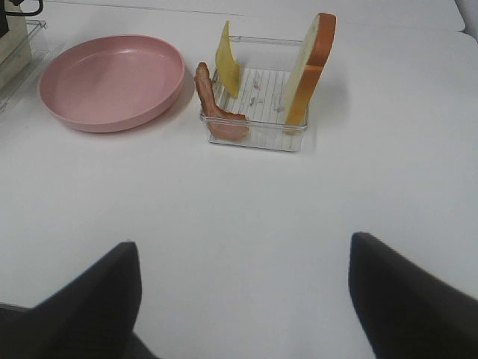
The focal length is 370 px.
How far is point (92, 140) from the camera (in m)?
0.49
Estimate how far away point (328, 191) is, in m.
0.44
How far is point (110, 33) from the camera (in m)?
0.66
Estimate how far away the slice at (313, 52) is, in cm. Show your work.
Physical size ~ 13.2 cm
Edge pixels: (286, 122), (329, 14)
Size in pixels = sqrt((329 - 286)**2 + (122 - 14)**2) = 116 px
Distance = focal length * physical size / size in pixels = 370 * 13.2 / 116 = 42.1 cm
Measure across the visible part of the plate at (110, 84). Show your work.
Physical size ~ 19.7 cm
Edge pixels: (39, 93), (184, 74)
Size in pixels = sqrt((184 - 39)**2 + (93 - 74)**2) = 146 px
